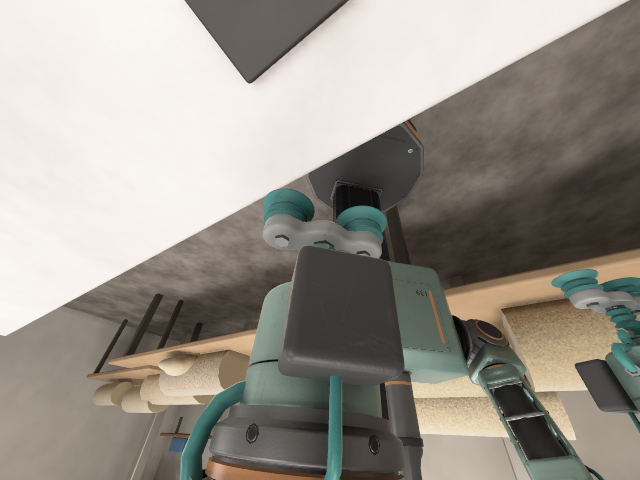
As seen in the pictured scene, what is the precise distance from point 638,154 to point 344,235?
209.4cm

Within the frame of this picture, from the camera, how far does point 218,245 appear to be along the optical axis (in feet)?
6.802

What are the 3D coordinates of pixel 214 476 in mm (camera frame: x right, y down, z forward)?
(-28, 62, 62)

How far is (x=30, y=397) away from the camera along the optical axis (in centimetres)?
286.0

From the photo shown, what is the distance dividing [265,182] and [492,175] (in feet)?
4.772

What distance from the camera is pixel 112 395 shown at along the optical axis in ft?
9.112

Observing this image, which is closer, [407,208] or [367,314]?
[367,314]

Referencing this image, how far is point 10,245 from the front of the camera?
0.823 m

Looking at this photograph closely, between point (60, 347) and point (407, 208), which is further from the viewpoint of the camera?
point (60, 347)

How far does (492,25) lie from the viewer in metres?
0.338

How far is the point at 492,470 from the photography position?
1841 millimetres

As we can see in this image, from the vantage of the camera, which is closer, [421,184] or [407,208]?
[421,184]

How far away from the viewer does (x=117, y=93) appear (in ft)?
1.409

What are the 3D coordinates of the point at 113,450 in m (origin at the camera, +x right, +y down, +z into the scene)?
(-2.864, 2.920, 3.299)

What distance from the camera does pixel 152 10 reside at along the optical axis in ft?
1.121

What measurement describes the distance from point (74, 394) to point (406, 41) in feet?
16.372

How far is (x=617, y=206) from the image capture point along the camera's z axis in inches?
61.07

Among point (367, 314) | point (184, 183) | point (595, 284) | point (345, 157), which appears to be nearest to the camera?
point (367, 314)

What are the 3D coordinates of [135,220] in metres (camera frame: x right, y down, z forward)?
(-0.538, -0.057, 0.694)

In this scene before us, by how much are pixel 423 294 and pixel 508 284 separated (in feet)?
1.879

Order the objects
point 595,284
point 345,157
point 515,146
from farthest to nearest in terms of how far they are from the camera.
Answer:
point 515,146 > point 345,157 > point 595,284

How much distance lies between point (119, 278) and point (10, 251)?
212.1 cm

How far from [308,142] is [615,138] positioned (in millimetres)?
1730
